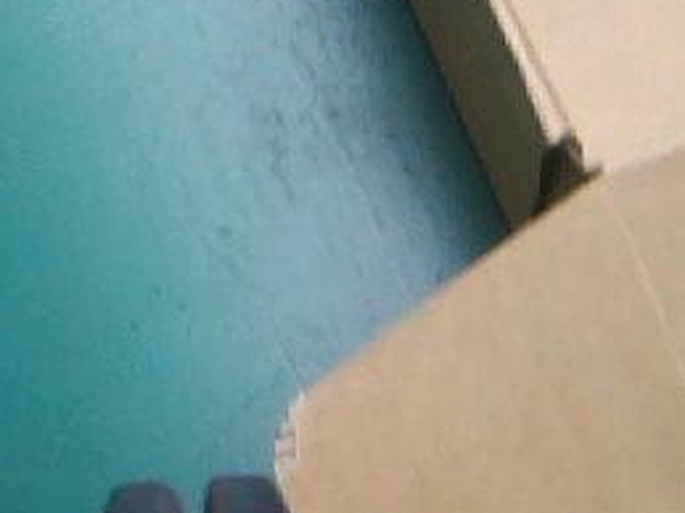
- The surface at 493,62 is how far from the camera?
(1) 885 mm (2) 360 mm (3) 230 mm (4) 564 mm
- 2
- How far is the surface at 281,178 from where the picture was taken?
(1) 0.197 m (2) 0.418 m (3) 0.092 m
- 2
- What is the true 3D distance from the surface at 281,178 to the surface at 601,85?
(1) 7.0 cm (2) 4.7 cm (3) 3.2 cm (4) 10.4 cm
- 4
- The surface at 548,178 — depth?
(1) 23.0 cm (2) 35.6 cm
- 2
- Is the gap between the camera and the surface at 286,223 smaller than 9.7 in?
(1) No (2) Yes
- 1
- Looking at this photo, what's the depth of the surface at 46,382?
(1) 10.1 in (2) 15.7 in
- 2
